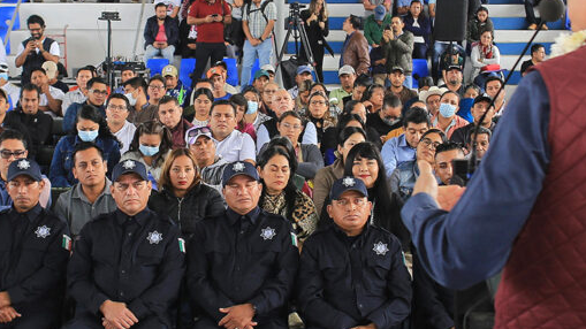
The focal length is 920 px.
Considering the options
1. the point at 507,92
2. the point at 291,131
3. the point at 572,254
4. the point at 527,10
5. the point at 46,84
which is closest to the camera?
the point at 572,254

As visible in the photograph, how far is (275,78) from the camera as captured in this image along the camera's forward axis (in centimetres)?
1071

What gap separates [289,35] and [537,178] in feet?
34.2

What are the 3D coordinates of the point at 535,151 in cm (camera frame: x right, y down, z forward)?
(39, -2, 151)

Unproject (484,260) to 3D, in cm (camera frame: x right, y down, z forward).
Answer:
(32, 16, 156)

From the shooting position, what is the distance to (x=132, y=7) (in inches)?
569

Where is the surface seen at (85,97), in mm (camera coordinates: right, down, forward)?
(-2112, -687, 9323)

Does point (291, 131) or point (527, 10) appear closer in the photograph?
point (291, 131)

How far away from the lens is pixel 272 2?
12429mm

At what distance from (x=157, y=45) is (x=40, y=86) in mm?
3349

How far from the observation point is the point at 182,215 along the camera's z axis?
5.23 meters

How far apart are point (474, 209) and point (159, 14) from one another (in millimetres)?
11560

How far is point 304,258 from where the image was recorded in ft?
14.9

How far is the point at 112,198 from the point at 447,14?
6.33 meters

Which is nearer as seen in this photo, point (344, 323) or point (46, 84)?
point (344, 323)

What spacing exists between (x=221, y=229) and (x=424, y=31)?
897cm

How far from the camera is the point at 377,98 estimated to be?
8.89 metres

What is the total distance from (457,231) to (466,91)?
9501mm

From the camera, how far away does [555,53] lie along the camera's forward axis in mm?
1742

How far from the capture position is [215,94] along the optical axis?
344 inches

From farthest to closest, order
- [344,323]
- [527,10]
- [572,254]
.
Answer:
1. [527,10]
2. [344,323]
3. [572,254]

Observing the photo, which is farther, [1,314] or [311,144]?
[311,144]

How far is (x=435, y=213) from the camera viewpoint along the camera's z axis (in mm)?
1676
